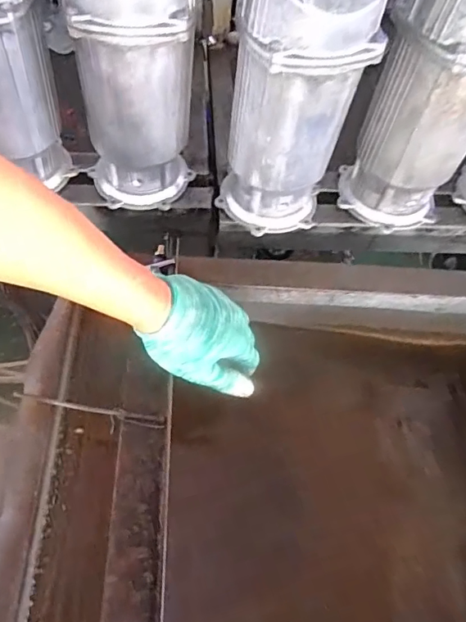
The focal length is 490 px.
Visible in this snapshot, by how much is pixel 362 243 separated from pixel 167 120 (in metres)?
0.324

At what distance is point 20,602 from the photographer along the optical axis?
1.360ft

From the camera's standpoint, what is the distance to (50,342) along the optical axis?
51.9 cm

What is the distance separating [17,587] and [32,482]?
3.38 inches

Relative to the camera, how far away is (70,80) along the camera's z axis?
0.816m

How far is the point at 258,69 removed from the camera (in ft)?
1.550

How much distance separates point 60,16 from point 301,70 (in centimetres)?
62.4

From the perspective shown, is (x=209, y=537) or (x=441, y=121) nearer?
(x=441, y=121)

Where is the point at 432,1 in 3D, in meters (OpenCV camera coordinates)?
(0.184, -0.288, 0.467)

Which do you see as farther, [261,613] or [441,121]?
[261,613]

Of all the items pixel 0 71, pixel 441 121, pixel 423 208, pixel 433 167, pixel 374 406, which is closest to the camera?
pixel 0 71

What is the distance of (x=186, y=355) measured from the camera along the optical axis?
1.505 ft

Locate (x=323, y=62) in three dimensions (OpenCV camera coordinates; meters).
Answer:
(0.080, -0.224, 0.444)

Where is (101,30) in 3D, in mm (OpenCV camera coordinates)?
(-123, -259, 436)

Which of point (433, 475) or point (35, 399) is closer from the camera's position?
point (35, 399)

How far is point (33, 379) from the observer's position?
499 millimetres

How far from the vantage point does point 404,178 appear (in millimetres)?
600

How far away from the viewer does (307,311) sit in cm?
64.8

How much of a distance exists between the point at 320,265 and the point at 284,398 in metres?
0.230

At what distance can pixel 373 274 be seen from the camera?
622 millimetres

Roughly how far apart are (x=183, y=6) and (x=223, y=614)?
65.4cm

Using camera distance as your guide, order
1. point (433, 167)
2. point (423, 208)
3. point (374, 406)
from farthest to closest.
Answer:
point (374, 406) → point (423, 208) → point (433, 167)

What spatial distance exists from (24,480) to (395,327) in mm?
500
